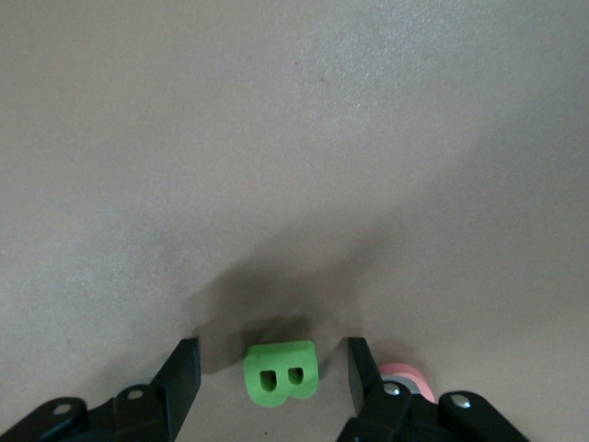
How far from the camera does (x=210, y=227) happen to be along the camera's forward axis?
5.89 inches

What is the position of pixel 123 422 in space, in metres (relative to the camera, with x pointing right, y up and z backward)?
(-0.047, -0.054, -0.096)

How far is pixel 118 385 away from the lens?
0.529ft

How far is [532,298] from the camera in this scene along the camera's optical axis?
151 millimetres

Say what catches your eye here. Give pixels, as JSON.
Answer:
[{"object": "pink-red letter", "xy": [405, 377]}]

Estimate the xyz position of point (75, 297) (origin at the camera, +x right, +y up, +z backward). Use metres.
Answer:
(-0.098, -0.033, -0.155)

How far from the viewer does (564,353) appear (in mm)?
154

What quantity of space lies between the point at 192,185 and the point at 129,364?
0.284ft

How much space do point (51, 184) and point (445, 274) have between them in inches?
6.72

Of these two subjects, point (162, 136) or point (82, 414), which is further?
point (162, 136)

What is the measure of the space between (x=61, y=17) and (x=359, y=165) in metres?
0.131

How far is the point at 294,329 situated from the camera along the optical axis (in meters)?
0.155

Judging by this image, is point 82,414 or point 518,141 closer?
point 82,414

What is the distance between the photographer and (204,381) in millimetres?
160

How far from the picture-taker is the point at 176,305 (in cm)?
15.5

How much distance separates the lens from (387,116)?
14.1 centimetres

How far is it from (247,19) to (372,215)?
9.1 centimetres

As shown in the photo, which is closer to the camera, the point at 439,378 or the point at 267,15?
the point at 267,15
